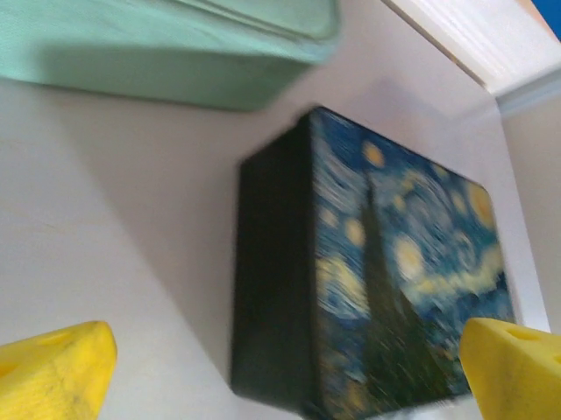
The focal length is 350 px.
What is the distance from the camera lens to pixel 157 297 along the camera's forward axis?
0.682ft

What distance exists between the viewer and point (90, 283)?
188 millimetres

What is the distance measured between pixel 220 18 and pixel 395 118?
315mm

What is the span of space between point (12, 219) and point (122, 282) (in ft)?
0.208

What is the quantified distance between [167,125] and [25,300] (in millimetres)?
135

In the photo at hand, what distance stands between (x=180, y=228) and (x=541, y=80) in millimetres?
836

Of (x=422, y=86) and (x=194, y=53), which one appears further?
(x=422, y=86)

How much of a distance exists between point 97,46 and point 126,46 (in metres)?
0.014

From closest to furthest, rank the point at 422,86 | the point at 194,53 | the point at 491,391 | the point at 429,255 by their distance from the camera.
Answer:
the point at 491,391 < the point at 194,53 < the point at 429,255 < the point at 422,86

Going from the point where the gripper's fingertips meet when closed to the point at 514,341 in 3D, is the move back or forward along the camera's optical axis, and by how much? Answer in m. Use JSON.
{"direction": "back", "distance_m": 0.019}

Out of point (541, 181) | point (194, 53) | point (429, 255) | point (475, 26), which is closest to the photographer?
point (194, 53)

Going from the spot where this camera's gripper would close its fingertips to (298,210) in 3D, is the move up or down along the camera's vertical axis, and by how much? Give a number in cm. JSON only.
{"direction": "up", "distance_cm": 3.3}

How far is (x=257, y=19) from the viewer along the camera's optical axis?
199 mm

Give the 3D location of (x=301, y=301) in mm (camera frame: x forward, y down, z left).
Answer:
(177, 48, -10)

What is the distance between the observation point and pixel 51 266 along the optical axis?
179 mm

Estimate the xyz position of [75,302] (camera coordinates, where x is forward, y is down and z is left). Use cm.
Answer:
(18.2, 5.0, 10.9)

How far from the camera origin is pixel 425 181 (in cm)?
26.9

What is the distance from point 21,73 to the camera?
181 mm

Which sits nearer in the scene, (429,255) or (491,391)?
(491,391)

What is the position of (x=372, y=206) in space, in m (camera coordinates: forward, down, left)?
(0.219, -0.001, -0.058)

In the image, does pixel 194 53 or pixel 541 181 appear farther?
pixel 541 181

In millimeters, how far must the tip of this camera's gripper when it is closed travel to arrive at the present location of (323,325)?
82

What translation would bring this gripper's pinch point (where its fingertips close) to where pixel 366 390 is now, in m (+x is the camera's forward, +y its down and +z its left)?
(0.082, 0.059, -0.042)

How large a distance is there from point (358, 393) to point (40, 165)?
0.208m

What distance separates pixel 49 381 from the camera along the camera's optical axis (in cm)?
7.0

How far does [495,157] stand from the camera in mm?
638

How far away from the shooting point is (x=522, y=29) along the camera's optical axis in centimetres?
60.5
